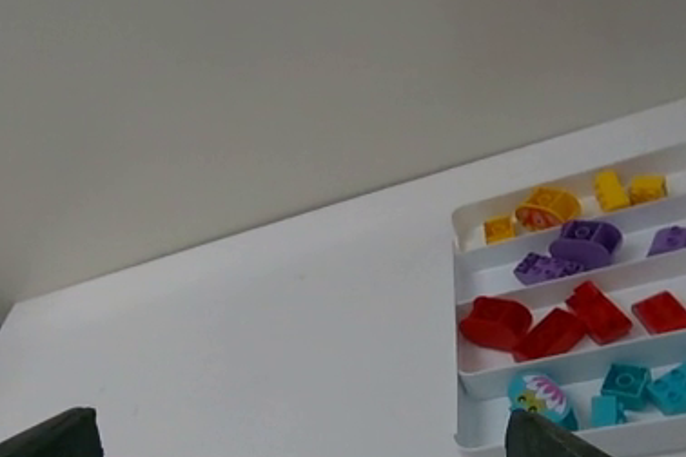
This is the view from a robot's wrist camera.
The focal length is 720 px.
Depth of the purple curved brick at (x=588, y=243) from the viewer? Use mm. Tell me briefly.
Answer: Maybe 686 millimeters.
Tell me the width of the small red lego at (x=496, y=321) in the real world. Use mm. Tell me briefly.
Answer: Around 56 millimeters, I'd say.
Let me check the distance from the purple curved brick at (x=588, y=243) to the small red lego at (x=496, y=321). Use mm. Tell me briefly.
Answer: 121 millimeters
